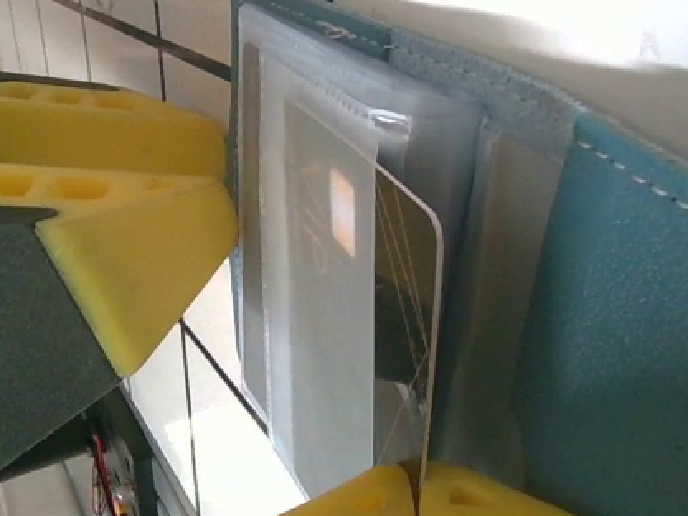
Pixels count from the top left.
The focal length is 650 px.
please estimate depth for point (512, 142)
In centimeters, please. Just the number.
8.2

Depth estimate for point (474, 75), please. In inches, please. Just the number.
3.4

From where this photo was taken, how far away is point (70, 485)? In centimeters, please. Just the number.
72.0

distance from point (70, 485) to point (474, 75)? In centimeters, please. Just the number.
75.4

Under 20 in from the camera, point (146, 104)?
yes

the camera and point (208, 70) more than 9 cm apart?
yes

